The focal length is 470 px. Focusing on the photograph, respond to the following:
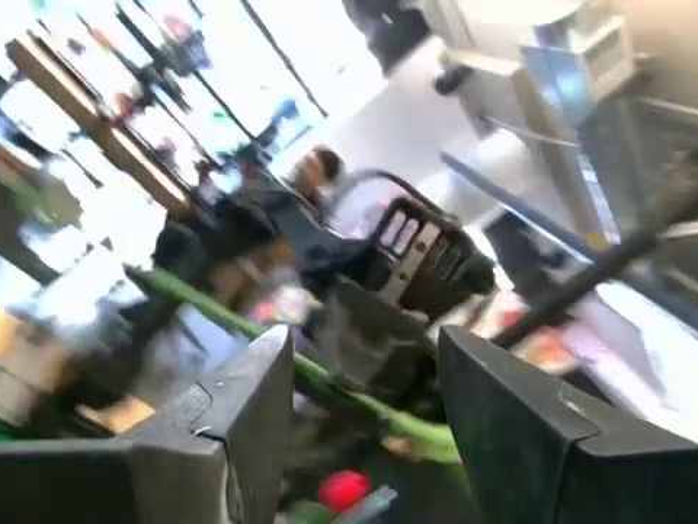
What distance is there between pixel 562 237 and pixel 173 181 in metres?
3.20

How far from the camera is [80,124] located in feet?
5.03

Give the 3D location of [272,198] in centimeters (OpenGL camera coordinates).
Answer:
(-8.6, 7.0, -52.0)

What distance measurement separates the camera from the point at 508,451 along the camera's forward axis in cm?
7.5

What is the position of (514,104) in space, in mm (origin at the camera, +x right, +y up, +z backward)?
(1350, 1298, -3954)

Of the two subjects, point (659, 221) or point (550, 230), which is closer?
point (659, 221)

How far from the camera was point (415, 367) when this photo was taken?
29.0cm

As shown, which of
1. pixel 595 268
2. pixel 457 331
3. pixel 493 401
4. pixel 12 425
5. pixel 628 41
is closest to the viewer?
pixel 493 401

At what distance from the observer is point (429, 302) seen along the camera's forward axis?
294mm

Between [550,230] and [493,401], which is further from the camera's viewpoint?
[550,230]

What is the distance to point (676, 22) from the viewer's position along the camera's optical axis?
8.306 feet

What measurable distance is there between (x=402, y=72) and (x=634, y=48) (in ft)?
6.01

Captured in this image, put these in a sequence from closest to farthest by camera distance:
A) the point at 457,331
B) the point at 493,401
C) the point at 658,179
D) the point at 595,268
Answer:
the point at 493,401, the point at 457,331, the point at 595,268, the point at 658,179

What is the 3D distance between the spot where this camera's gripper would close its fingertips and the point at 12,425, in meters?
0.62

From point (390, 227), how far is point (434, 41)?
4.32 metres

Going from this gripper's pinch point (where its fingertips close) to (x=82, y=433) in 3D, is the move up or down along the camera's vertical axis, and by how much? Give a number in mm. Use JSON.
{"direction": "down", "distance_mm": 215}

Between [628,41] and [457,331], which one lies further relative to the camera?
[628,41]

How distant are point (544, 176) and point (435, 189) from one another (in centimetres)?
95.0

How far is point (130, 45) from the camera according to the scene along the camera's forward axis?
280.4cm

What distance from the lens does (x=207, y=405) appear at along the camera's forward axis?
67 millimetres

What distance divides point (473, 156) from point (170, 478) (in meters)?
4.69

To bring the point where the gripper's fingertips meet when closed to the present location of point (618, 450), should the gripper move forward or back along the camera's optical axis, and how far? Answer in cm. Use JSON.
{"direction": "back", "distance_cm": 5.4}

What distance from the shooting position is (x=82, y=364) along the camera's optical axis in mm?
554

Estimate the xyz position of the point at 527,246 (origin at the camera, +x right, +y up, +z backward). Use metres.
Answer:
(1.613, 0.137, -4.379)

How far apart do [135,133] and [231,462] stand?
76.33 inches

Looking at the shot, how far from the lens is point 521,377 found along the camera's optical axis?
0.258 ft

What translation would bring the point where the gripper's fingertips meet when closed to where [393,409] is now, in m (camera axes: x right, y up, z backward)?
(0.023, -0.073, -0.187)
